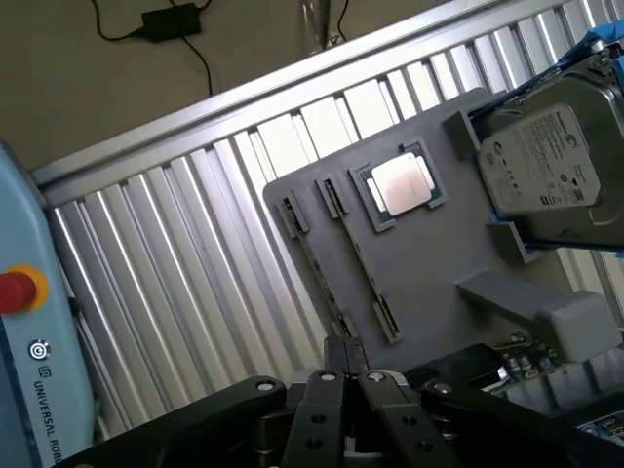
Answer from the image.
The pale blue pendant near (29, 323) — depth? (Unit: inches) Reply in plain English.

By my estimate, the pale blue pendant near (29, 323) is 11.4 inches from the camera.

Camera distance of the ram near (322, 283)? (Unit: inches) Reply in plain English.

The camera sees the ram near (322, 283) at a depth of 12.8 inches.

Guess how far the point at (287, 243) is from the lens. (Unit: inches) Reply in plain English.

Along the camera's viewing axis, the point at (287, 243) is 12.9 inches out.

what is distance between the point at (102, 208) and the holder tray near (429, 264)
(Unit: inches) Reply in plain English.

Straight-line distance, the point at (102, 208) to the holder tray near (429, 264): 11.2 inches.

For this image, determine the depth of the hard drive near (546, 161). (Unit: inches) Reply in plain English.

The hard drive near (546, 161) sits 9.1 inches from the camera.

From this vantage point, how far off is the point at (568, 71)? (Unit: inches) Reply in plain English.

The distance from the camera to the point at (568, 71) is 7.5 inches.

The ram near (322, 283) to the pale blue pendant near (29, 323), how far? (Unit: inches) Reply in plain English.

As the crow flies, the ram near (322, 283) to the pale blue pendant near (29, 323) is 9.0 inches.

